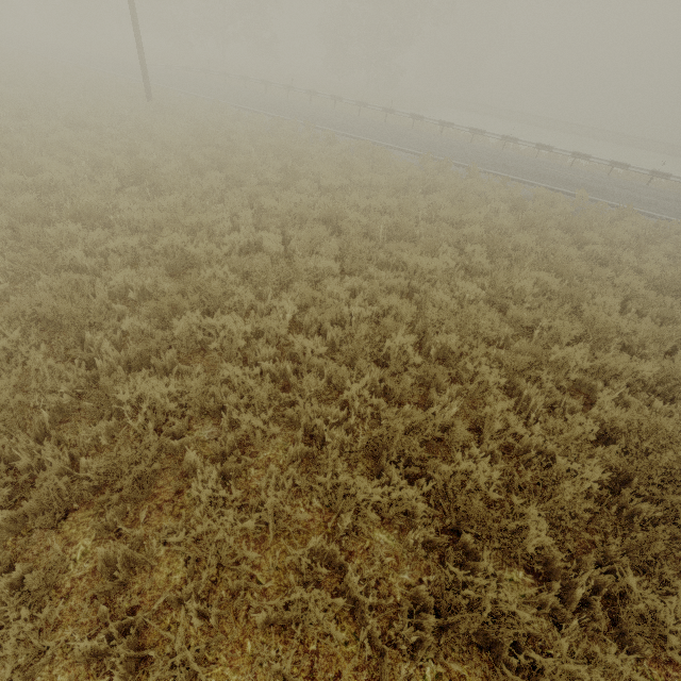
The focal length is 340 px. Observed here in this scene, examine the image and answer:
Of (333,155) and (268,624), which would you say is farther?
(333,155)

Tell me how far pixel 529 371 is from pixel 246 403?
3941 mm

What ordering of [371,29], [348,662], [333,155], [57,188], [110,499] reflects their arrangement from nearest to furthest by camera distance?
[348,662]
[110,499]
[57,188]
[333,155]
[371,29]

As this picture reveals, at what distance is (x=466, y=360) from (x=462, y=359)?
0.30 m

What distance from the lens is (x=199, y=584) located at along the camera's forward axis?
2729mm

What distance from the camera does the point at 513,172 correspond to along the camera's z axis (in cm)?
1591

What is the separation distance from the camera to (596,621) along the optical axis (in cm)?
287

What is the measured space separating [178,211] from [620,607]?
8570mm

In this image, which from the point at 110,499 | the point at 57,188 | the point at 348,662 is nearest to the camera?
the point at 348,662

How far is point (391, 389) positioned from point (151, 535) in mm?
2982

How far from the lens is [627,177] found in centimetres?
2031

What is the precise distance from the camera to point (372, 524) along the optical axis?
3.36 metres

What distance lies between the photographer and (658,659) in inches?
114

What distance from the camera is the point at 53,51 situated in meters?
26.0

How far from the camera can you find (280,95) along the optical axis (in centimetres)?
2761

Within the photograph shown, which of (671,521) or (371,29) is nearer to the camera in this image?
(671,521)

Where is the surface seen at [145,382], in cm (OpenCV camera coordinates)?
(-222, 48, 386)

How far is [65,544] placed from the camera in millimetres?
2906

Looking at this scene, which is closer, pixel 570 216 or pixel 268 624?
pixel 268 624

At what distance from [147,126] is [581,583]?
52.6 feet

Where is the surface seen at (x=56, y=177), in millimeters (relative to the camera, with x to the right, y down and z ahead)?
(-6191, -3566, 7434)
